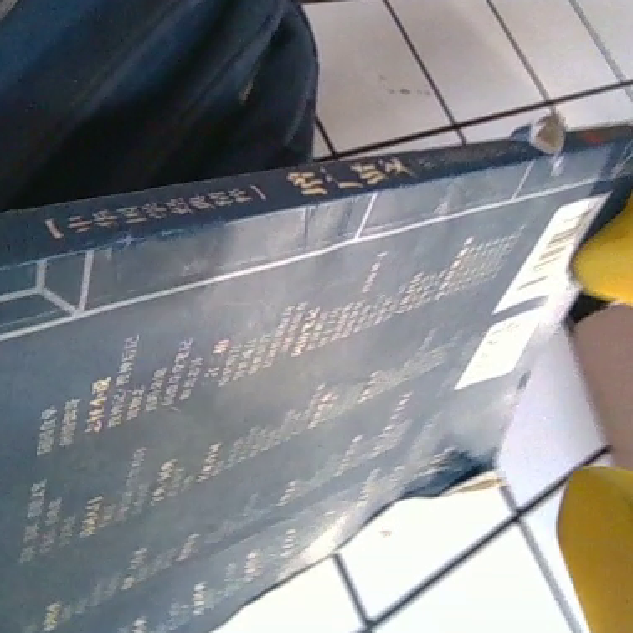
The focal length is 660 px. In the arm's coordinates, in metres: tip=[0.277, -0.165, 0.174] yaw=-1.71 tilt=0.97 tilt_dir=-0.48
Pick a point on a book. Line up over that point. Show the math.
Book: at (241, 424)
Where the gripper would land: (142, 517)
Gap right in the picture ≈ 0.017 m
Gap up in the picture ≈ 0.017 m
Picture right, in the arm's axes = (cos(yaw), sin(yaw)) = (cos(-1.71), sin(-1.71)) = (-0.139, -0.990)
Picture up, in the arm's axes = (-sin(yaw), cos(yaw)) = (0.990, -0.139)
Move = gap right × picture right + gap up × picture up = 0.017 × (-0.139, -0.990) + 0.017 × (0.990, -0.139) = (0.014, -0.019) m
Goal = tip + move = (0.277, -0.165) + (0.014, -0.019) = (0.291, -0.184) m
Distance to move = √(0.014² + (-0.019)²) = 0.024 m
Lined up to begin with (within 0.02 m)? 0.024 ≥ 0.02, so no
